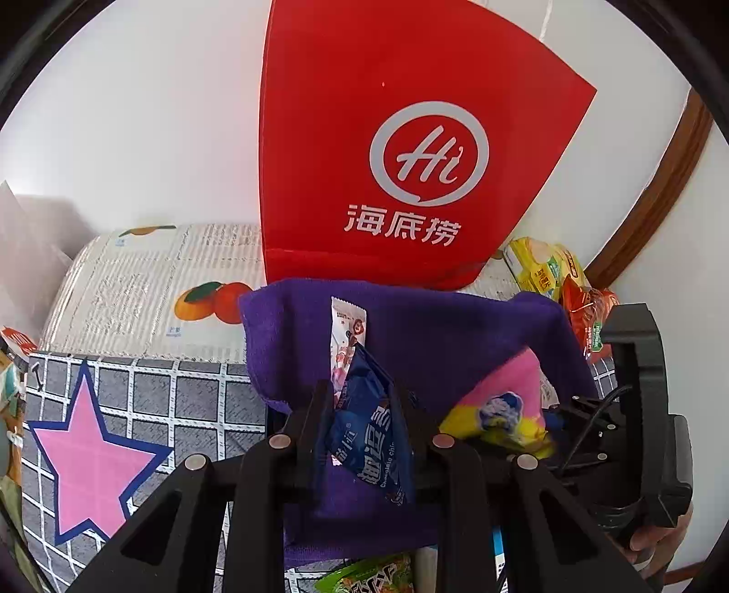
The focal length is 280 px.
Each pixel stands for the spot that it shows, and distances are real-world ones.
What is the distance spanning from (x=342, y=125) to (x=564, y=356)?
327 mm

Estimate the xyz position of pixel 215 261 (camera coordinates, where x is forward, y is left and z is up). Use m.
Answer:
(0.271, 0.156, 0.060)

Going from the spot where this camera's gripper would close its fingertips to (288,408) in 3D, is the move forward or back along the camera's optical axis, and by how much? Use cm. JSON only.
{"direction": "forward", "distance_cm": 3.3}

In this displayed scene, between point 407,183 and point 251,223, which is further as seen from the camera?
point 251,223

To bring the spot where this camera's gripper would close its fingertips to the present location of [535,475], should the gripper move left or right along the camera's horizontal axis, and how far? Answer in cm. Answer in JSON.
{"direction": "right", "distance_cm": 5.0}

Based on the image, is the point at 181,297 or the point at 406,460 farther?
the point at 181,297

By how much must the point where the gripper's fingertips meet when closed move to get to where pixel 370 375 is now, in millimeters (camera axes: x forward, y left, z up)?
(-5, -5, 8)

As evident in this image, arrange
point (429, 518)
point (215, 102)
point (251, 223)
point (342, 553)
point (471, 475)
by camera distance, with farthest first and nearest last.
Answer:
1. point (251, 223)
2. point (215, 102)
3. point (429, 518)
4. point (342, 553)
5. point (471, 475)

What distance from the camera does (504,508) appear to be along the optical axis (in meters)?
0.06

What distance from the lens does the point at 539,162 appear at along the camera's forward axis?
161 millimetres

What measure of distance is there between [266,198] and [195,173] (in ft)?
0.50

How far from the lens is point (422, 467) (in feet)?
0.24

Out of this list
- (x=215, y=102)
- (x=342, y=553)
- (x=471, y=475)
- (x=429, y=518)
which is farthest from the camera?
(x=215, y=102)

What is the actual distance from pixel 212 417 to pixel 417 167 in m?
0.23

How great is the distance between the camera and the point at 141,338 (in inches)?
7.94

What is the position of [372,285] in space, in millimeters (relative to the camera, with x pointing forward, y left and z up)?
(243, -11, 27)

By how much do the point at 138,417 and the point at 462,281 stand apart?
1.124 ft

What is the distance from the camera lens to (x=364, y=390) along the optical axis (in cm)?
12.1

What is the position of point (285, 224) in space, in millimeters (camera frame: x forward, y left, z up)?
(206, 58, 72)

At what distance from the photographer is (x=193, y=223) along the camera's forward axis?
0.29 meters

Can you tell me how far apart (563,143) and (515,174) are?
54mm

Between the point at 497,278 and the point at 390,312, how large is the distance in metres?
0.21

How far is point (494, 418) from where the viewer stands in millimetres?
181

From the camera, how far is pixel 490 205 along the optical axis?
201 millimetres

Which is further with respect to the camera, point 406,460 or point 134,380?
point 134,380

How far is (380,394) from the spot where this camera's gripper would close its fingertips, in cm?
1.4

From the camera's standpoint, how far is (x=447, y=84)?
0.12 m
